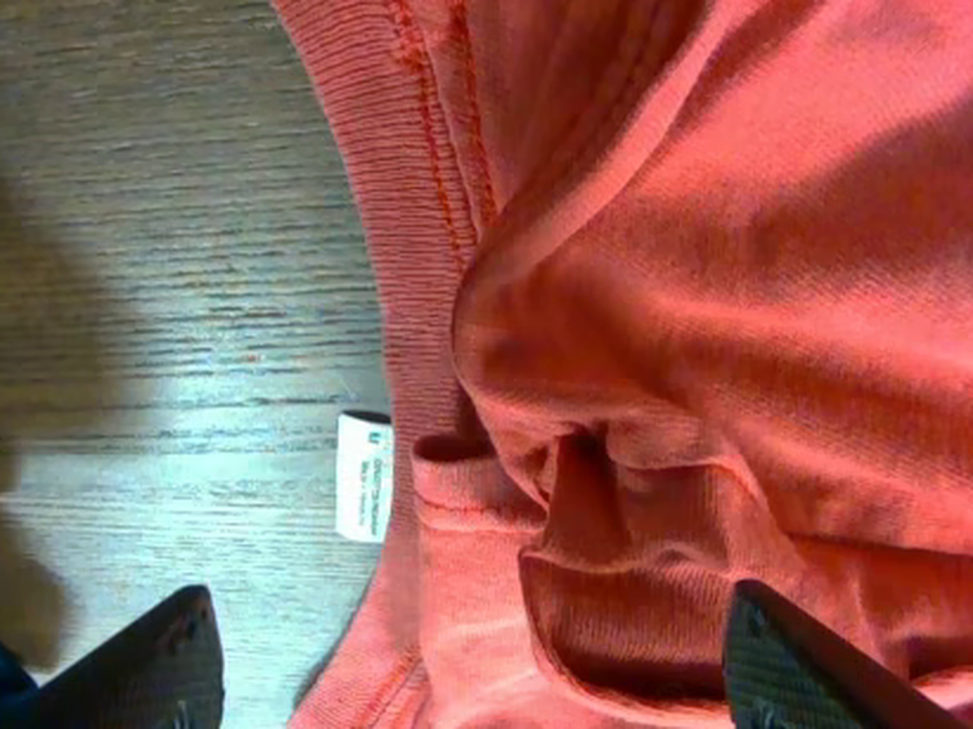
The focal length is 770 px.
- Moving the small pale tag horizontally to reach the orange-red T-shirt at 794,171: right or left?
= right
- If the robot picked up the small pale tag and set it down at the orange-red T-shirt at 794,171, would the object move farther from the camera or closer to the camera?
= closer
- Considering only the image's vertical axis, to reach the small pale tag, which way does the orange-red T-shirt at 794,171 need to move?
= down
